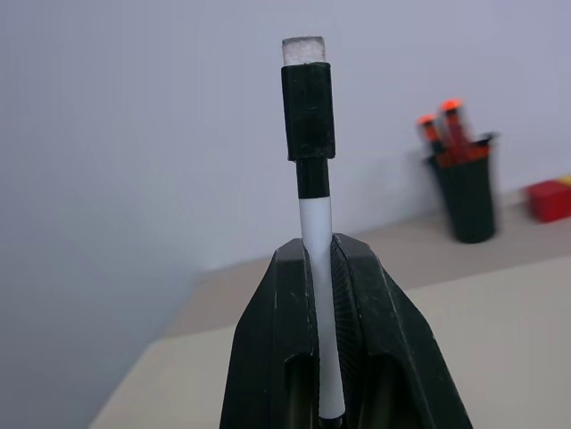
In this picture, how far from the camera is the black cap @ x=311, y=178, in centimeters? Looks like 9.4 cm.
From this vantage point, how far off is pixel x=426, y=119, in centimeters? Pixel x=426, y=119 sits about 47.0 cm away.
Judging from the image, how far is the black cap @ x=311, y=178 from pixel x=353, y=281, in centimeters? 3.4 cm
Can you tell how far pixel x=140, y=361 is from the camera, in centimeters? Depth: 51.5 cm.
depth from camera for pixel x=331, y=388
Use centimeters. Maybe 9.1 cm.
Find the depth of pixel x=327, y=155. Use centimeters. Around 9.3 cm.
What's the as-the-crow-flies distance from pixel x=327, y=155 to pixel x=236, y=353, in centimeters? Just about 5.5 cm.
dist pixel x=426, y=119 to pixel x=331, y=388, in centimeters? Somewhere around 45.4 cm.
